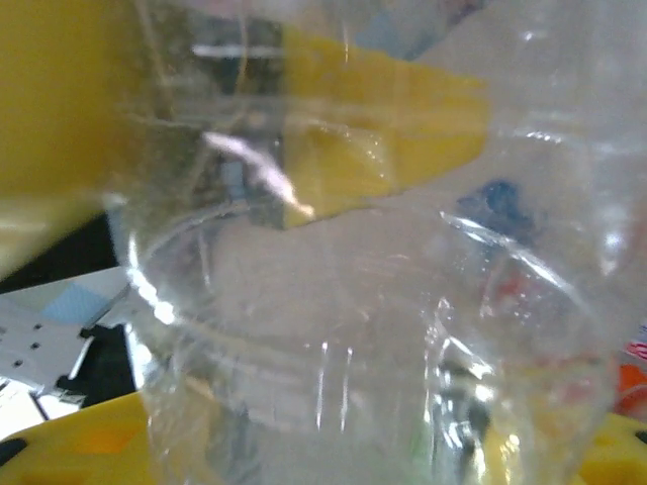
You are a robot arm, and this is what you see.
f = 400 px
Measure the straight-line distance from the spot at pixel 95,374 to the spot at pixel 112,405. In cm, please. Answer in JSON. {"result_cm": 37.6}
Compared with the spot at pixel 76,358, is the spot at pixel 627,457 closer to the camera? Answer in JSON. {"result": true}
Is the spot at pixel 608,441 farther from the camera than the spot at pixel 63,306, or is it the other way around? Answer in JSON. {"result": "spot at pixel 63,306"}
